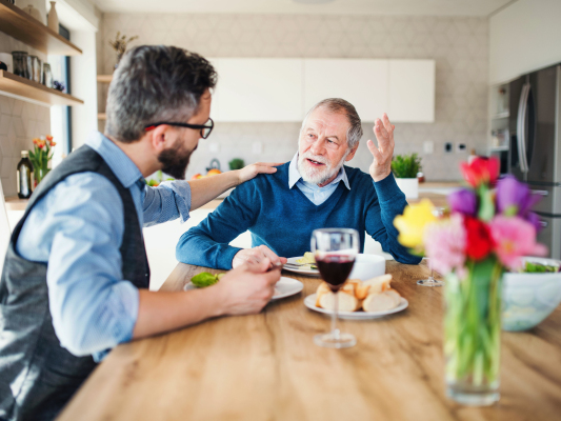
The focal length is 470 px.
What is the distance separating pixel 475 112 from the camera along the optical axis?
5.28 m

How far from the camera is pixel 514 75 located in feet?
15.6

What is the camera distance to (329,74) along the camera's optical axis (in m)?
4.77

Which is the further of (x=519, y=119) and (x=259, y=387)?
(x=519, y=119)

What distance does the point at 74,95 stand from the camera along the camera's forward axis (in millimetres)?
4750

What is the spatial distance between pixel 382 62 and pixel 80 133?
10.4ft

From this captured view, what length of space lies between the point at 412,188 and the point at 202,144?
278 cm

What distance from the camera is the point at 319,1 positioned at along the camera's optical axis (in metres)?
4.28

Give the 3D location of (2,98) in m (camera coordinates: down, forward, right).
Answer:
(-0.72, 3.05, -1.79)

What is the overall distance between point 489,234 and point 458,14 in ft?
17.5

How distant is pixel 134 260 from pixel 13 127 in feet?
8.97

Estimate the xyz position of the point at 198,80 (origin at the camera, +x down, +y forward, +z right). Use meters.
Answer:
(-0.29, 1.06, -0.18)

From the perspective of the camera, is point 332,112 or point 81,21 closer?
point 332,112

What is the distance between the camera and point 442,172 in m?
5.31

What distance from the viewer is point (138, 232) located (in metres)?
1.01

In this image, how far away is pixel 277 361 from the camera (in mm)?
731

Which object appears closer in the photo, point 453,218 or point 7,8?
point 453,218

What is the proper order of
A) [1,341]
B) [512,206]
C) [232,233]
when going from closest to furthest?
[512,206]
[1,341]
[232,233]

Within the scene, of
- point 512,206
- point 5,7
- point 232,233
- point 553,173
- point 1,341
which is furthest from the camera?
point 553,173

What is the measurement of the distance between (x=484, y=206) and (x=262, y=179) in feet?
4.54

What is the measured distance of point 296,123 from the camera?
5.14 meters

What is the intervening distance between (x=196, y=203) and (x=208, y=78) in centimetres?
61

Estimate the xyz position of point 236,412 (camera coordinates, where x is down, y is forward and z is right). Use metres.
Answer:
(0.25, 0.58, -0.05)
